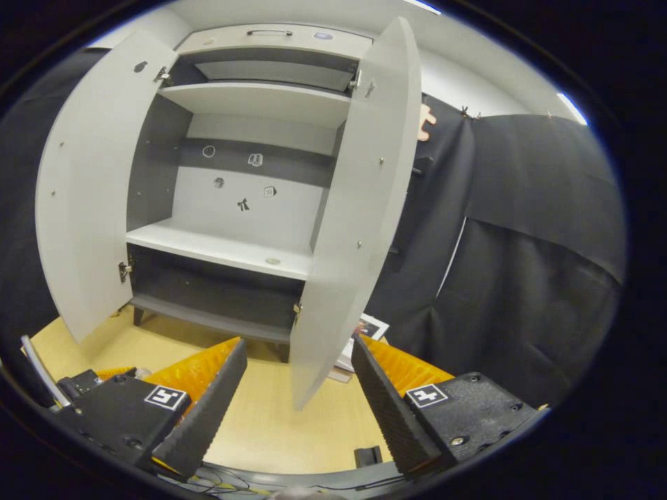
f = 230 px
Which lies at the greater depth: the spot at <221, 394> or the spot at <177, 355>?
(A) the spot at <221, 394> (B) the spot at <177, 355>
(B)
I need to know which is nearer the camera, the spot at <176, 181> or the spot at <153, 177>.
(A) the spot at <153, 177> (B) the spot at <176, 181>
(A)
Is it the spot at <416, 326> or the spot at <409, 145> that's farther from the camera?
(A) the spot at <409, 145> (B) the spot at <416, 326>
(B)
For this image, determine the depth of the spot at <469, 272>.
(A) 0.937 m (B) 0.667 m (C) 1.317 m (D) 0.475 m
(A)
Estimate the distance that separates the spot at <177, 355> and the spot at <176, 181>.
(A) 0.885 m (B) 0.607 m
(B)
